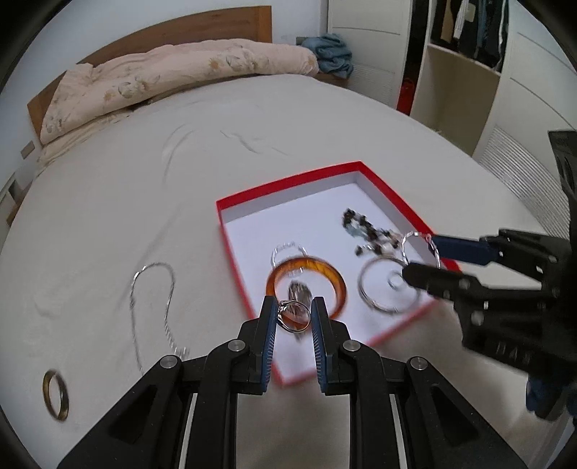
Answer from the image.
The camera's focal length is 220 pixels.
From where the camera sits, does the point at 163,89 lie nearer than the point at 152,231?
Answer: Nope.
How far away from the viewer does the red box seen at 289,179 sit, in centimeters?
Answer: 26.6
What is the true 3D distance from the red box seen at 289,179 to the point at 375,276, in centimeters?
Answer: 15.2
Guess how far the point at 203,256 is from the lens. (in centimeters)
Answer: 23.5
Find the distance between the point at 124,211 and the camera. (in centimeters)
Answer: 28.8
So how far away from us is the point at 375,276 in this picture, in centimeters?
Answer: 21.8
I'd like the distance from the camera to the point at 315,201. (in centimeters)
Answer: 28.4
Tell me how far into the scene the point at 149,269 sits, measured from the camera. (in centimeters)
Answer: 22.3
